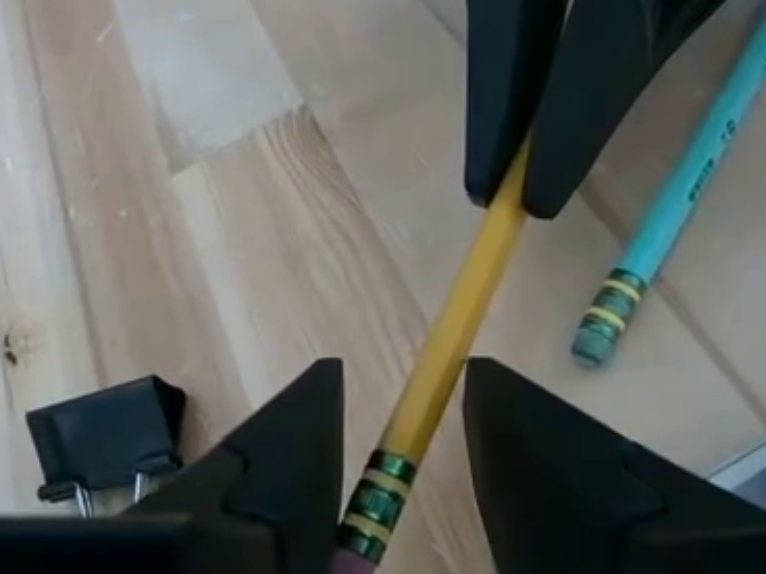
Suppose a coordinate system puts the black binder clip at a higher x than the teal pencil @ (719,123). Toward which image side, left or right, does x increase? Answer in JSON.
=> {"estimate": "left"}
If you covered the half of the photo that doesn't show the black binder clip, which half would stay visible, left or right? Answer in JSON.
=> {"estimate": "left"}
After a horizontal flip of the picture, would the teal pencil @ (719,123) sit further to the left or right than the yellow pencil @ (448,344)? Answer in JSON.
=> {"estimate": "left"}
Ranking the objects by how close they appear to the image's bottom edge, closest first, does the teal pencil @ (719,123) rank above the yellow pencil @ (448,344)? Answer in JSON.
=> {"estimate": "no"}
